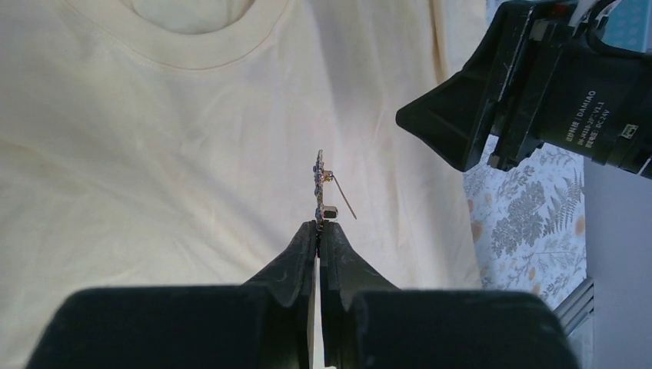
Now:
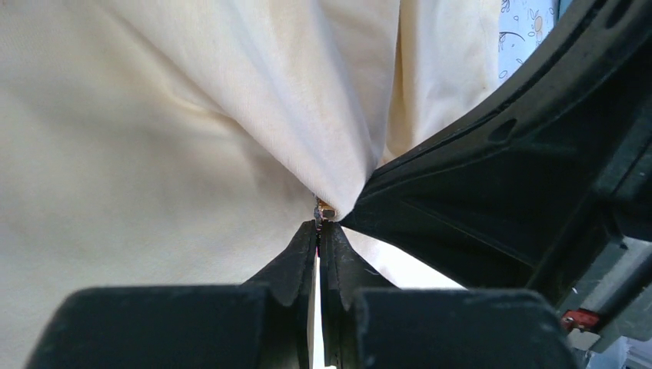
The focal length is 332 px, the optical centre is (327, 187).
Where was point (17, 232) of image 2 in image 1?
[241, 148]
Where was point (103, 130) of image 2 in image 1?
[277, 114]
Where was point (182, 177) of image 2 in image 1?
[300, 142]
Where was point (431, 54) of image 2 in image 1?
hidden
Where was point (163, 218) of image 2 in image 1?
[289, 158]
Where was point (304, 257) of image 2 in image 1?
on the gripper
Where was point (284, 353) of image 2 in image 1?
on the gripper
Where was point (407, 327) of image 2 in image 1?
on the gripper
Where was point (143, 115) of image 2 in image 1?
[292, 112]
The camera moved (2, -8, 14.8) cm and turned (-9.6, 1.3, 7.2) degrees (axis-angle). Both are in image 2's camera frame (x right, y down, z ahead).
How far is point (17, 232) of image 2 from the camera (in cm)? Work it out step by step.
In image 1: (241, 148)
Lens distortion: small
With the camera's turn undone = (241, 148) rotated by (9.6, -1.3, -7.2) degrees = (222, 102)
Disparity in x = 222 - 17 = 205 px
Pixels from centre = 222 - 327 = -105 px
Depth = (focal length · move right - pixels from centre · move ahead) / disparity = (332 · 2 - (-105) · 14.8) / 205 = (664 - (-1554)) / 205 = 2218 / 205 = 10.8 cm
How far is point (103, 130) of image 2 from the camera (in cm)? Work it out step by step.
In image 1: (277, 114)
Lens distortion: small
With the camera's turn undone = (277, 114) rotated by (9.6, -1.3, -7.2) degrees = (254, 60)
Disparity in x = 254 - 103 = 151 px
Pixels from centre = 254 - 327 = -73 px
Depth = (focal length · move right - pixels from centre · move ahead) / disparity = (332 · 2 - (-73) · 14.8) / 151 = (664 - (-1080.4)) / 151 = 1744.4 / 151 = 11.6 cm
